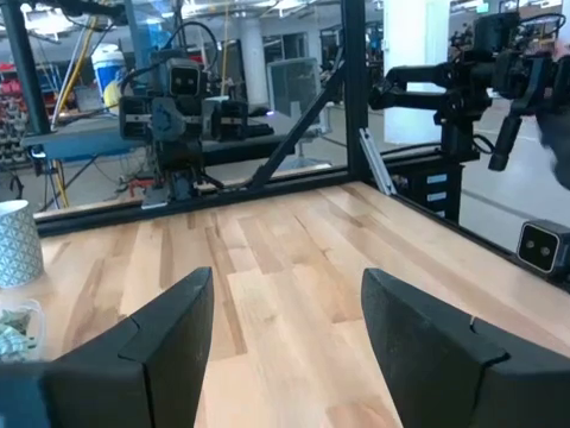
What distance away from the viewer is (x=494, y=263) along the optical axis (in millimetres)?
380

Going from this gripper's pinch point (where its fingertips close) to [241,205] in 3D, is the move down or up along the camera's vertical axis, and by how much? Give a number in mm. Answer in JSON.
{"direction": "up", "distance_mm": 33}

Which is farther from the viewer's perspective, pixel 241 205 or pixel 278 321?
pixel 241 205

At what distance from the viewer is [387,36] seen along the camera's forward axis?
3067 mm

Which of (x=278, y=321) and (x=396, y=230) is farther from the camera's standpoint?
(x=396, y=230)

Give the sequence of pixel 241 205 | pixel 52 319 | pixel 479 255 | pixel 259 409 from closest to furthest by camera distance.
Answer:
pixel 259 409 → pixel 52 319 → pixel 479 255 → pixel 241 205

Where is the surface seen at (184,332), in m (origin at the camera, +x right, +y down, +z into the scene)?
(-0.020, 0.023, 0.074)

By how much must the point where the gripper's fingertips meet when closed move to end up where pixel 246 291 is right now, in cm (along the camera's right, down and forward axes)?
(-3.8, 5.4, 25.4)

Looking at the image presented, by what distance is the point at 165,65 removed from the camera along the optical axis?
51.4cm

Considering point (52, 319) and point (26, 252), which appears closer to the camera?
point (52, 319)

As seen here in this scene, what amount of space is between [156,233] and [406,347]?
447mm

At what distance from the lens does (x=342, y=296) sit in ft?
1.147

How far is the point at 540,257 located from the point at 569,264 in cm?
2.1

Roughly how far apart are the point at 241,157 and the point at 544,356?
2.324 ft

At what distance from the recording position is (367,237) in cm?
44.2

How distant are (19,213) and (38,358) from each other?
199 millimetres

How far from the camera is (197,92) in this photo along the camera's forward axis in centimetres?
52.4

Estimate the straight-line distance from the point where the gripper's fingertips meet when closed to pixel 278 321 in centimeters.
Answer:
22.5

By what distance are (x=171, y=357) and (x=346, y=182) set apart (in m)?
0.580

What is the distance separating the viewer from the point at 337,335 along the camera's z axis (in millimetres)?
305

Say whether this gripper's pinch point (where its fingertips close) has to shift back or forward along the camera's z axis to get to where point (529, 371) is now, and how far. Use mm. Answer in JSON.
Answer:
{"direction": "back", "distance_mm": 52}

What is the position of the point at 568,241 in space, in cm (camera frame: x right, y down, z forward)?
(26.2, 2.6, 37.5)

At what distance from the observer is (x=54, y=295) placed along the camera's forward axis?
1.241ft

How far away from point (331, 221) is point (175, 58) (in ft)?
0.996

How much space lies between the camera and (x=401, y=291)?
0.297 feet

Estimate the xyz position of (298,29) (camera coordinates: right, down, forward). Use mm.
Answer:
(90, -1297, 2719)

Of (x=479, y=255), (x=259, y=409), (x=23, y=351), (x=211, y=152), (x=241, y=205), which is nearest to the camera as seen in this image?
(x=259, y=409)
